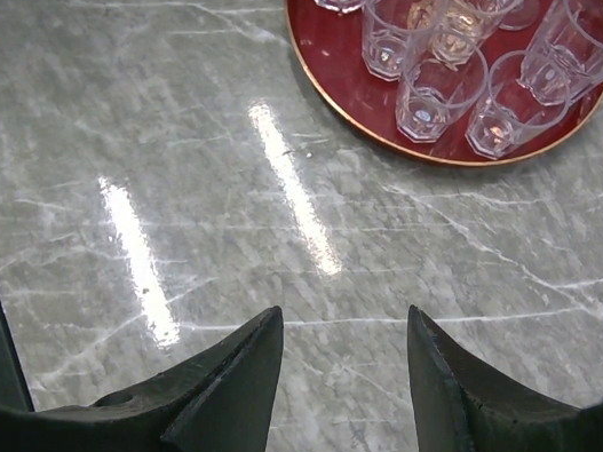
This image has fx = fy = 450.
> How far apart are the fingertips and the red tray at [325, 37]?
(a) 0.575 m (b) 0.194 m (c) 0.991 m (d) 0.334 m
d
